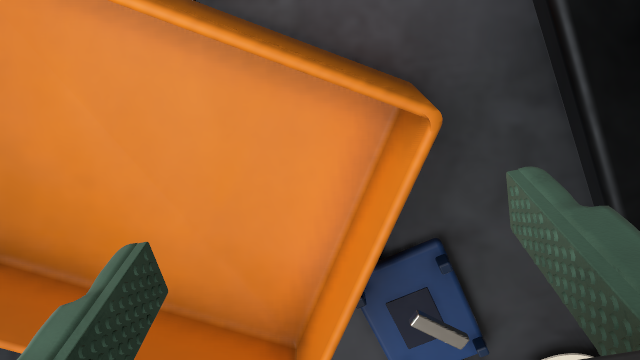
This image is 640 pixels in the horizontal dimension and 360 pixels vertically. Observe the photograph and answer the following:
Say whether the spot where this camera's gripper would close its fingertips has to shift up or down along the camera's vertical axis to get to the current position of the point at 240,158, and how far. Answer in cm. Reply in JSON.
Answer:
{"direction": "up", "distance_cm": 3.4}

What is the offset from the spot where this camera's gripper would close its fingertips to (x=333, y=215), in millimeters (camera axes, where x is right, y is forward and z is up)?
(9, 254, -13)

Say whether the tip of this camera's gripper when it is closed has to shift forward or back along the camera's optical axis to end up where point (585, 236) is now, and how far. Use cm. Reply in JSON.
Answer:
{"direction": "back", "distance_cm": 4.8}

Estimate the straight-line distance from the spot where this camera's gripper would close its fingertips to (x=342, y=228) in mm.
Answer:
260

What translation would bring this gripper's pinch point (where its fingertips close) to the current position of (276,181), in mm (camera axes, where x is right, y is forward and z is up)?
(-38, 243, 16)

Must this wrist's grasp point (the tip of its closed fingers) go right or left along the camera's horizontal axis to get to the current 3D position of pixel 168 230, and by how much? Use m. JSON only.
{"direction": "left", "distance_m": 0.130}

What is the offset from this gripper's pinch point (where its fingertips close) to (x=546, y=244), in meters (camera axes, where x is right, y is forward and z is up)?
(0.053, -0.034, 0.001)

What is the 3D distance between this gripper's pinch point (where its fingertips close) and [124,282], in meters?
0.06

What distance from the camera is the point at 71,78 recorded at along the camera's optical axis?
36.3 cm

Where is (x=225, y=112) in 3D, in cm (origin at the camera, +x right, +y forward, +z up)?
(-7.3, 37.3, 5.2)

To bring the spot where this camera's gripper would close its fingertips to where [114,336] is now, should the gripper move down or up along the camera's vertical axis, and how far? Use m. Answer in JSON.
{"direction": "down", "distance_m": 0.023}

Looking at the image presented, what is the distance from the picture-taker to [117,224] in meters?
0.41

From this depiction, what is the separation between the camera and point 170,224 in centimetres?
40.8

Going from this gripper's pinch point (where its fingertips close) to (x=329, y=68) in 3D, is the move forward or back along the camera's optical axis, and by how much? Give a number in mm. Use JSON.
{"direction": "forward", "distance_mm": 129}

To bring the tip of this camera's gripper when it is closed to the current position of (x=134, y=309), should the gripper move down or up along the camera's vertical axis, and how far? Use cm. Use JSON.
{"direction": "down", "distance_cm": 1.9}

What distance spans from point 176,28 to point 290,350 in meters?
0.29

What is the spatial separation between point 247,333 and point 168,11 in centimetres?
29.5

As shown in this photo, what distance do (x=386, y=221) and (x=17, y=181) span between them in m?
0.30

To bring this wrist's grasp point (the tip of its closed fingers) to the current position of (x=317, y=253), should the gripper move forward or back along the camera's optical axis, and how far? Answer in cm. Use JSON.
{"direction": "forward", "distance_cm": 26.7}

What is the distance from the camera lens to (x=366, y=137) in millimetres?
382
